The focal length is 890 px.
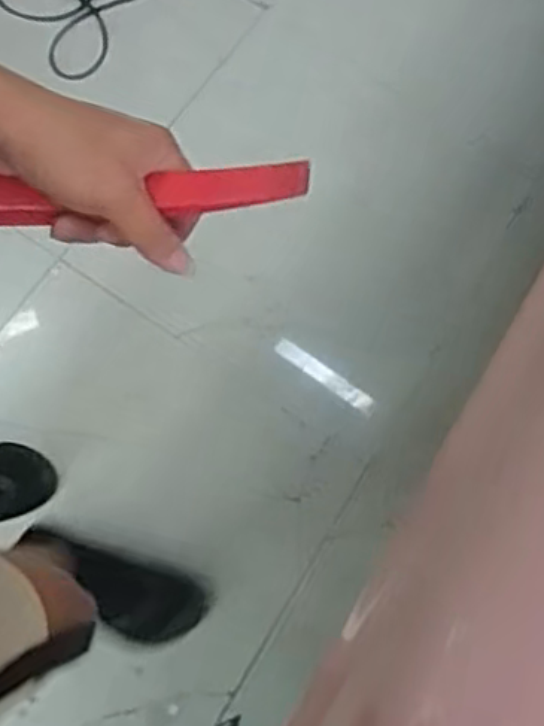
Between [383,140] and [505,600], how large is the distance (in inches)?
32.54

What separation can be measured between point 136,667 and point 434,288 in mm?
729

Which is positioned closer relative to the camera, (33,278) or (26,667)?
(26,667)

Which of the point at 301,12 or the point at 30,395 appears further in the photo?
the point at 301,12

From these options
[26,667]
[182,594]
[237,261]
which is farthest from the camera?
[237,261]

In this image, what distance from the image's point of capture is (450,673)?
4.140 feet

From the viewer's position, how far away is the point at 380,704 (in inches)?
50.63

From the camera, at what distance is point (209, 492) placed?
1419 millimetres

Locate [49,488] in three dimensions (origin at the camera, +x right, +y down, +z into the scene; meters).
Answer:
(-0.319, 0.172, 1.393)

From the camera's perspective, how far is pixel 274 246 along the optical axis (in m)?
1.56

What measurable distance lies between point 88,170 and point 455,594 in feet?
3.26

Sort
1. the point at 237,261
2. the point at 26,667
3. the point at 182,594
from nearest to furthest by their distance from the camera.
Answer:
the point at 26,667
the point at 182,594
the point at 237,261

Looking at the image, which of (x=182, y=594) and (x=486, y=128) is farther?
(x=486, y=128)

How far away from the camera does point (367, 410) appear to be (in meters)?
1.43

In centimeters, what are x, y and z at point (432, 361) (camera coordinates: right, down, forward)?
(26.2, -0.5, 145.0)

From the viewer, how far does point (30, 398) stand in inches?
55.98

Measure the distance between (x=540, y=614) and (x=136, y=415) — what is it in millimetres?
651

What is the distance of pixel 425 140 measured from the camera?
1637mm

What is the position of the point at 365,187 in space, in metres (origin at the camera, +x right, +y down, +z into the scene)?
(0.174, -0.325, 1.612)

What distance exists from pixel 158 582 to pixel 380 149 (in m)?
0.83

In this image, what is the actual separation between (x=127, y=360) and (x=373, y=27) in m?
0.81

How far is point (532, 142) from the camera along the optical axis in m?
1.60

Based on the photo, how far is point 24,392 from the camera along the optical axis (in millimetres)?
1424
